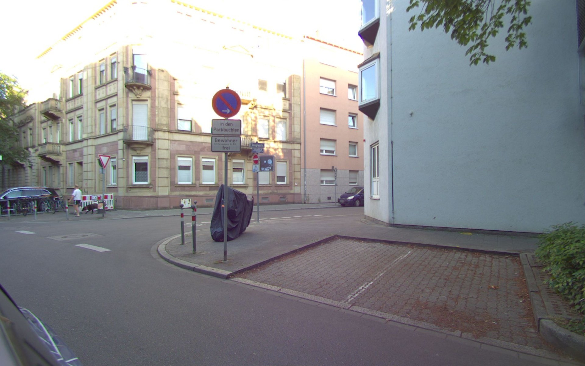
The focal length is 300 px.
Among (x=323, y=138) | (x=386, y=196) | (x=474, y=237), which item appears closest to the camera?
(x=474, y=237)

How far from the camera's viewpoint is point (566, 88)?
24.8 feet

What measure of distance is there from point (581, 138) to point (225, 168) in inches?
750

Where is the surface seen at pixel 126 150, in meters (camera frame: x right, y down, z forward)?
(-10.59, -2.01, 19.90)

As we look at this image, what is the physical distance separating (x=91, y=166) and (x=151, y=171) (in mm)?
6254

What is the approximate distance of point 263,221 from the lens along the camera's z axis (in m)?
14.6

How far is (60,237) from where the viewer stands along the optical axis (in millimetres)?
9528

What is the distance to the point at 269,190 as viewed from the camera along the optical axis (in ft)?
80.2

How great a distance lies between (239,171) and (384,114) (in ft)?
53.5

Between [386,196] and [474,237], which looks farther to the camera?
[386,196]

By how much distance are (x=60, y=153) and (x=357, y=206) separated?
25.0 metres

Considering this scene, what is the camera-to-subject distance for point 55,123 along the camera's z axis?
1050 inches

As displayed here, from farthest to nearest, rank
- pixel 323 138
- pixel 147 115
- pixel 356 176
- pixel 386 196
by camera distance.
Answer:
pixel 356 176
pixel 323 138
pixel 147 115
pixel 386 196

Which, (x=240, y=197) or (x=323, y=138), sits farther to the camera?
(x=323, y=138)

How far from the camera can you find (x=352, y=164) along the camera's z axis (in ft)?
96.3

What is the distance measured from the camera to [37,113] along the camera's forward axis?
96.6ft

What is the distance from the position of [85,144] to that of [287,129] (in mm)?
15629

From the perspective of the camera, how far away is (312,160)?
26725 millimetres

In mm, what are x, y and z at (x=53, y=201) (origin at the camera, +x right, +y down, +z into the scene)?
(-13957, 1118, 18116)

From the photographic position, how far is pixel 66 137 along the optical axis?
84.0 feet

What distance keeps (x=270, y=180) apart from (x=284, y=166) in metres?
1.80

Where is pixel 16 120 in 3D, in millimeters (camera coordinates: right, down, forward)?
(-29881, -6554, 33523)

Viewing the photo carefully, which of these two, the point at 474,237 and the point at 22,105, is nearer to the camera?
the point at 474,237
